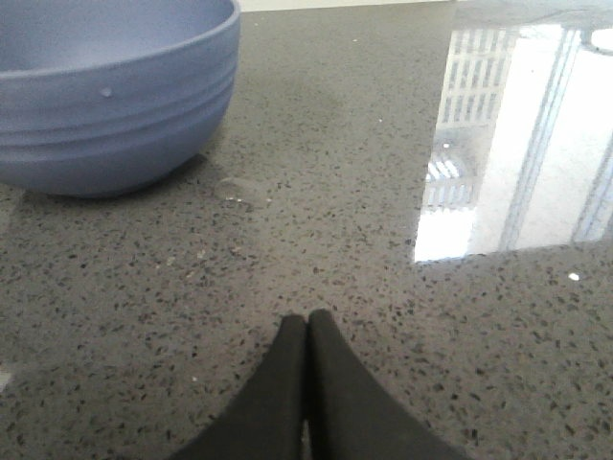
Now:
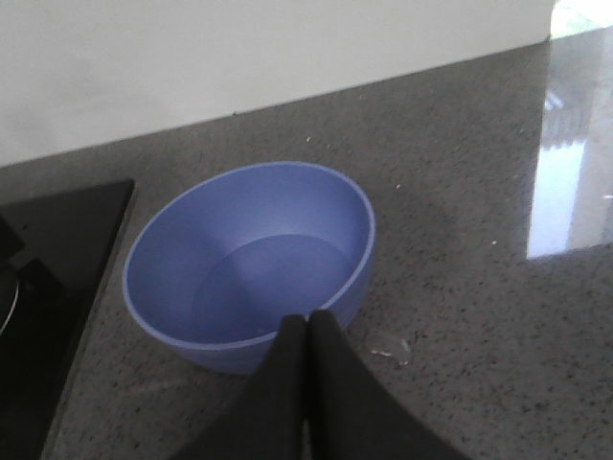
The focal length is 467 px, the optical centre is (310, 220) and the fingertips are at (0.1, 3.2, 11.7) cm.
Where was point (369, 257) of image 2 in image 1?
[226, 29]
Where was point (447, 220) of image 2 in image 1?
[334, 103]
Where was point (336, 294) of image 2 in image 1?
[166, 47]
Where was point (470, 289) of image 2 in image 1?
[348, 152]
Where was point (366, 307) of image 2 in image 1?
[225, 162]
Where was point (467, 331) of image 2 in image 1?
[339, 183]
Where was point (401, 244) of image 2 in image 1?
[280, 118]
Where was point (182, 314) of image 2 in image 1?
out of view
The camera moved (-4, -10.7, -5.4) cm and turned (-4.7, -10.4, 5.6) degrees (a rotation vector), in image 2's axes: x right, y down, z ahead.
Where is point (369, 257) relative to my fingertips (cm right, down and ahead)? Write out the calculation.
Same point in image 1: (226, 29)
Lens distortion: small
Without the rotation = (226, 29) rotated by (4.7, 10.4, -5.6) degrees = (290, -8)
Shift in y = -8 - 257 = -265 px
Pixels from centre = -8 - 220 = -228 px
Depth = (focal length * move down - pixels from centre * move ahead) / shift = (467 * (-10.7) - (-228) * (-5.4)) / (-265) = (-4996.9 - 1231.2) / (-265) = -6228.1 / (-265) = 23.5 cm
Right of the camera = (x - centre x) * depth / focal length = (369 - 310) * 23.5 / 467 = 3.0 cm
Down from the camera = (y - centre y) * depth / focal length = (257 - 220) * 23.5 / 467 = 1.9 cm
Offset = (right, down, depth) - fingertips = (3.0, 1.9, 23.5) - (0.1, 3.2, 11.7) = (2.9, -1.3, 11.8) cm
Between the fingers? no
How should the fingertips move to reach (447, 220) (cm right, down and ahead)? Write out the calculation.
Same point in image 1: (334, 103)
Lens distortion: small
Without the rotation = (334, 103) rotated by (4.7, 10.4, -5.6) degrees = (408, 52)
Shift in y = 52 - 220 = -168 px
Pixels from centre = 52 - 220 = -168 px
Depth = (focal length * move down - pixels from centre * move ahead) / shift = (467 * (-10.7) - (-168) * (-5.4)) / (-168) = (-4996.9 - 907.2) / (-168) = -5904.1 / (-168) = 35.1 cm
Right of the camera = (x - centre x) * depth / focal length = (447 - 310) * 35.1 / 467 = 10.3 cm
Down from the camera = (y - centre y) * depth / focal length = (220 - 220) * 35.1 / 467 = 0.0 cm
Offset = (right, down, depth) - fingertips = (10.3, 0.0, 35.1) - (0.1, 3.2, 11.7) = (10.2, -3.2, 23.4) cm
Between the fingers? no
